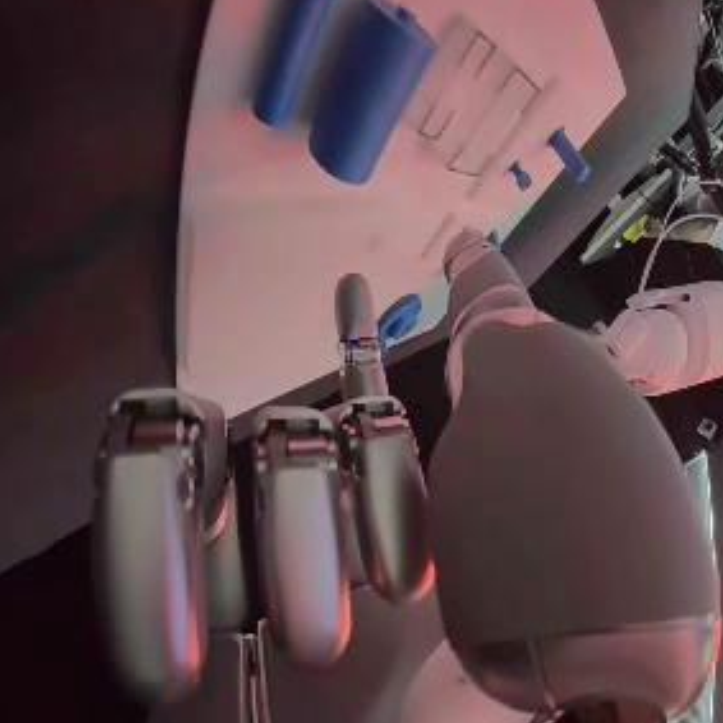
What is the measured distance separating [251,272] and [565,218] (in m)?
0.550

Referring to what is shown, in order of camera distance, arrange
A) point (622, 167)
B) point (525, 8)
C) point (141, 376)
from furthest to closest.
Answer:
point (622, 167) → point (141, 376) → point (525, 8)

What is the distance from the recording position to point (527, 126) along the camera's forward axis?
22.7 centimetres

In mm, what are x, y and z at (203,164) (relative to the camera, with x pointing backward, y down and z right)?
(-133, -66, -70)

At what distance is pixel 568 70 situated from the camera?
0.639 ft

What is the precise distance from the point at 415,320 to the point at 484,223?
0.394 ft

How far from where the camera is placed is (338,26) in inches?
4.60

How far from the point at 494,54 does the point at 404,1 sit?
2.30 inches

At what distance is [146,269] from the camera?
0.157 meters

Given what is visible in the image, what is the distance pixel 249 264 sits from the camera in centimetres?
19.8

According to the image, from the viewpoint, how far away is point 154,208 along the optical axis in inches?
5.39

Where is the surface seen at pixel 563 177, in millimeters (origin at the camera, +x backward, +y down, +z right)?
(-363, -194, 249)

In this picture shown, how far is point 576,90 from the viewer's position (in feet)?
0.723

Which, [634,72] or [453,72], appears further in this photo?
[634,72]

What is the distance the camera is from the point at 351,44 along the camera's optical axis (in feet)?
0.384

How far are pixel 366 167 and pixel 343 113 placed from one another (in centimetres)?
2.3

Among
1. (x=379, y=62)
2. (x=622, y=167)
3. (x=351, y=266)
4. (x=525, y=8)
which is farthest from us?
(x=622, y=167)

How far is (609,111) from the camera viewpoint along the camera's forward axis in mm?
274

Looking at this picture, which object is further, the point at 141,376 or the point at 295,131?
the point at 141,376

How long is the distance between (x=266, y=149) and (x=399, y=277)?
0.203m

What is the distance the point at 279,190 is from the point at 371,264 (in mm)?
122

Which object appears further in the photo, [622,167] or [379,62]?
[622,167]

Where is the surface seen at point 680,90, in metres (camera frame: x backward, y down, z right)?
(-0.313, -0.354, 0.472)
